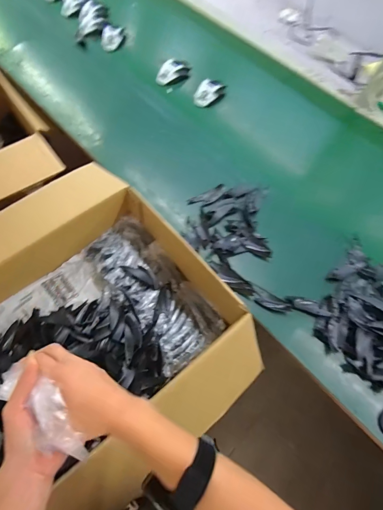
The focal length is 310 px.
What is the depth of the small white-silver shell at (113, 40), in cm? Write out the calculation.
Edge pixels: (110, 24), (110, 52)
Physical size ~ 9.6 cm
Size in pixels = 52 - 24 = 28 px
Depth = focal length * physical size / size in pixels = 310 * 9.6 / 28 = 106.3 cm
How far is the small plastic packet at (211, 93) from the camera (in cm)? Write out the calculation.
Edge pixels: (194, 94), (225, 94)
Physical size ~ 9.5 cm
Size in pixels = 225 - 194 = 31 px
Depth = focal length * physical size / size in pixels = 310 * 9.5 / 31 = 95.0 cm
